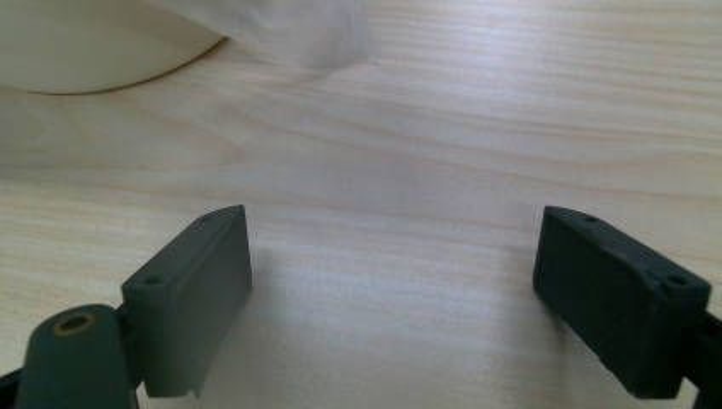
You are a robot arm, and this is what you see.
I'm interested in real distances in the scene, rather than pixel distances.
Q1. What is the direct line distance between the spot at (469, 140) and the spot at (596, 46)?
A1. 8.5 cm

Q2. Distance of the spot at (583, 145) from the lens?
A2. 14.3 cm

Q3. From this vantage point, how far off is the spot at (515, 179)?
A3. 13.7 cm

Q4. how far the spot at (538, 230) from the spot at (286, 217)
A4. 8.9 cm

Q5. Can you tell how far the spot at (596, 46) is from the camera?
A5. 16.9 cm

